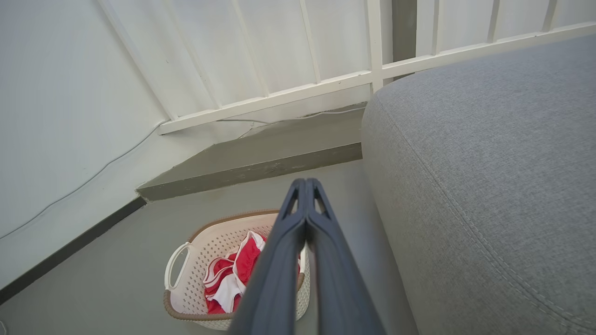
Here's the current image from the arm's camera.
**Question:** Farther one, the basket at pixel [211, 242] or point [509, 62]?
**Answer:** The more distant is the basket at pixel [211, 242].

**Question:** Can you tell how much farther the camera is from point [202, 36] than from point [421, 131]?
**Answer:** It's 57.6 cm farther away.

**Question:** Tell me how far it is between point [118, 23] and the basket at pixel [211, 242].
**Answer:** I get 76.7 cm.

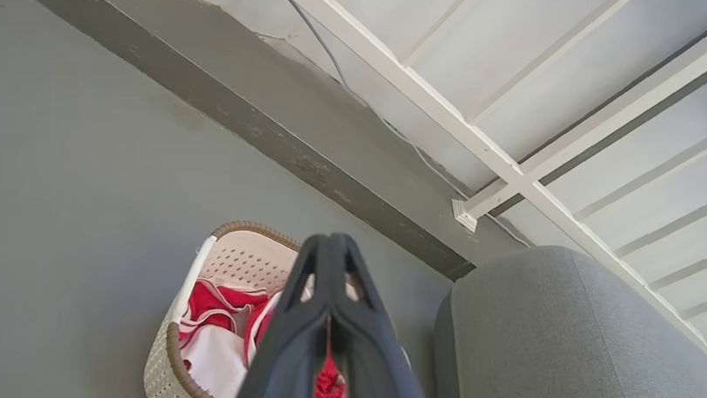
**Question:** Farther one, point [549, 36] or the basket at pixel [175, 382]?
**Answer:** The more distant is point [549, 36].

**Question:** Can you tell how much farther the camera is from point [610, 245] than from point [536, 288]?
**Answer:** It's 51.2 cm farther away.

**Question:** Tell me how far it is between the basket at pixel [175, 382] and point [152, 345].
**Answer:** I get 13.3 cm.

